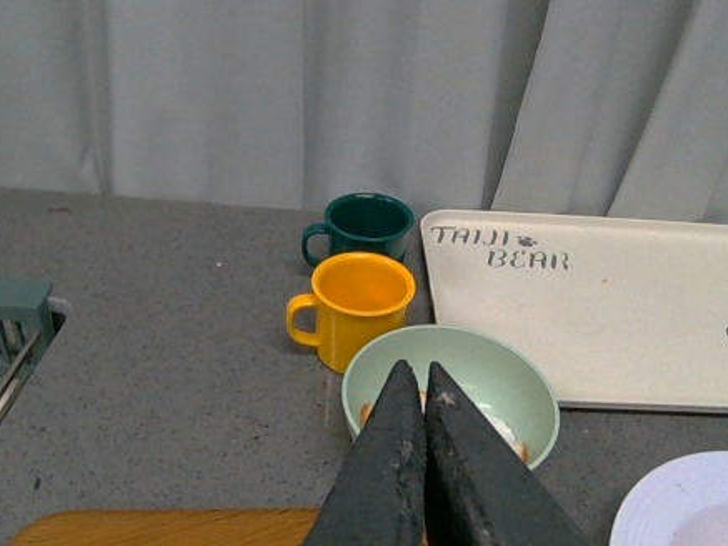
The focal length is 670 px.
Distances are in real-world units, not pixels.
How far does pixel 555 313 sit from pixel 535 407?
0.574ft

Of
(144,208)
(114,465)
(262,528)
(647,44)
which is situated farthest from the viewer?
(144,208)

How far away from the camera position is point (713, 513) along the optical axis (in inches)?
15.80

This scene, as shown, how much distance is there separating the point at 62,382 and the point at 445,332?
0.28 meters

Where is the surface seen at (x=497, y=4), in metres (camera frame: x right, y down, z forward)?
(0.120, -0.243, 0.597)

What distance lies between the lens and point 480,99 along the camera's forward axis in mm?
649

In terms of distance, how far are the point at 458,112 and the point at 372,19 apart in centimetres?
12.4

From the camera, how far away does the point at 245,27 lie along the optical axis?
2.011ft

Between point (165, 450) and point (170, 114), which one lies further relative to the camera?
point (170, 114)

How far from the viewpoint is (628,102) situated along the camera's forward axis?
2.167 feet

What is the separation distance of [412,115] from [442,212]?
0.11 m

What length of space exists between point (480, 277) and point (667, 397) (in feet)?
0.63

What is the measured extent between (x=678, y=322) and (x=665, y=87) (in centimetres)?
22.2

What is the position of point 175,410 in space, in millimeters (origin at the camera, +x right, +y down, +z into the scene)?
(-133, 97, 469)

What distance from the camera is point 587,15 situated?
595 mm

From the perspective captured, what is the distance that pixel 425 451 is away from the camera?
0.275ft

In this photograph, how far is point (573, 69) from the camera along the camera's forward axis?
2.045 ft

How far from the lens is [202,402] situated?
47.7cm

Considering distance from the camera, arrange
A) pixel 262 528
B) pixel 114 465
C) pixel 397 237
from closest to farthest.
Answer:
1. pixel 262 528
2. pixel 114 465
3. pixel 397 237

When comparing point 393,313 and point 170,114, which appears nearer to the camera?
point 393,313

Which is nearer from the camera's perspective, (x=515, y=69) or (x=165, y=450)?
(x=165, y=450)

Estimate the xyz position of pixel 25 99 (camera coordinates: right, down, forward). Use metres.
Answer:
(-0.341, -0.176, 0.656)

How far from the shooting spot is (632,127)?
675mm
